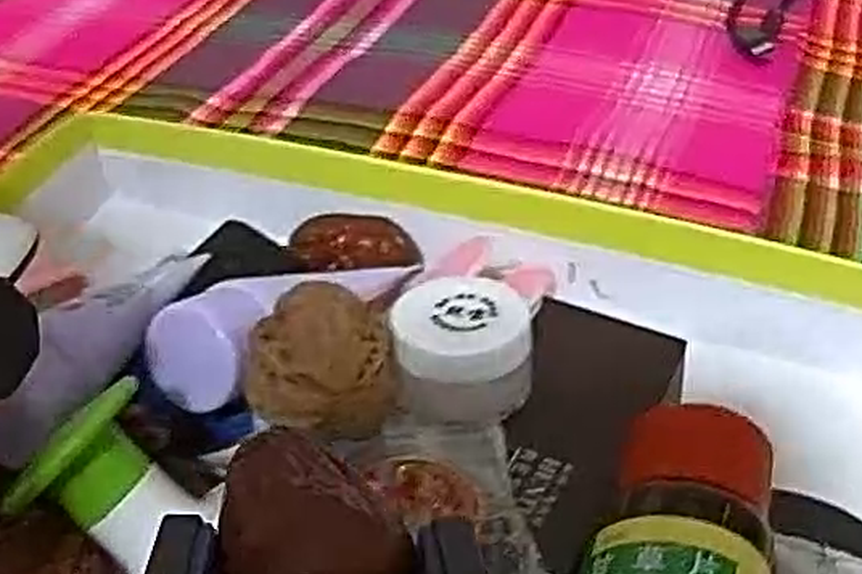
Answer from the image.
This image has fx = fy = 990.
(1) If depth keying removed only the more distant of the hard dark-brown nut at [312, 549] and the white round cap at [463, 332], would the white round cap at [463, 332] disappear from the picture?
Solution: yes
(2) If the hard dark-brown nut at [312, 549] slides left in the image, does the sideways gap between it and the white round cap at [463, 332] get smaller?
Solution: no
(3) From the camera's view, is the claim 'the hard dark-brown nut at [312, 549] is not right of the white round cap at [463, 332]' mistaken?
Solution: no
